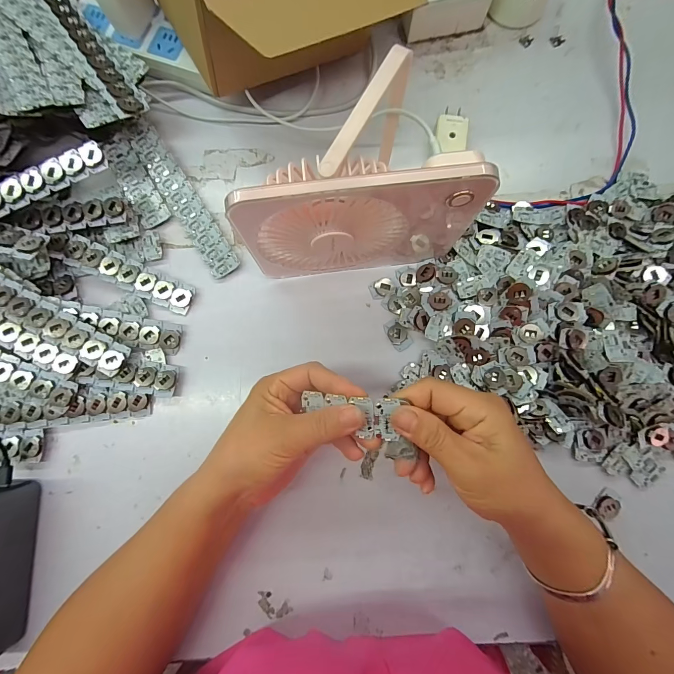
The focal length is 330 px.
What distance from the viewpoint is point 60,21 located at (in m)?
0.31

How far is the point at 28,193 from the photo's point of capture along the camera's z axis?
28.4cm

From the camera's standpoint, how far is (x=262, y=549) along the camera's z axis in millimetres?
290

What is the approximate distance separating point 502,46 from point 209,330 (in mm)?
445

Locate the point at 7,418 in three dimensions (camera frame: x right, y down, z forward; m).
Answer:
(-0.295, 0.072, 0.293)

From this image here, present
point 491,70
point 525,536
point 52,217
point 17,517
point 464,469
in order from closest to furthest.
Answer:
1. point 464,469
2. point 525,536
3. point 17,517
4. point 52,217
5. point 491,70

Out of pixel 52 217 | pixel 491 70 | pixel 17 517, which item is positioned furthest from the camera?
pixel 491 70

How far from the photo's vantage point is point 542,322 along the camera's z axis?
0.955 ft

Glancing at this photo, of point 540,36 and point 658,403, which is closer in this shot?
point 658,403

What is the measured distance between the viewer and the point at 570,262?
0.30 metres

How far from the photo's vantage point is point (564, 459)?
29.8 cm

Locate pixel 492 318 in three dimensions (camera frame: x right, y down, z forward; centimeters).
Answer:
(14.3, -1.7, 30.2)

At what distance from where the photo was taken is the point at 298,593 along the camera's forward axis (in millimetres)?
287

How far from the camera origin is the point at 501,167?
34.5 centimetres

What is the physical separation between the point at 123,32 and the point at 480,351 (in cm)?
47.5

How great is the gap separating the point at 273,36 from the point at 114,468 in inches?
15.26

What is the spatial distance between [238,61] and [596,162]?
0.37 m

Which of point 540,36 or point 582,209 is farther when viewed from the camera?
point 540,36

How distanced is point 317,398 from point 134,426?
0.639ft

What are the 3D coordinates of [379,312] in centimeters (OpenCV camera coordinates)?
(4.2, -2.4, 32.2)

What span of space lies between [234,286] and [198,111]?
0.658ft

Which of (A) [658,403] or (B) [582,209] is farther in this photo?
(B) [582,209]

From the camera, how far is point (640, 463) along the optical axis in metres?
0.29
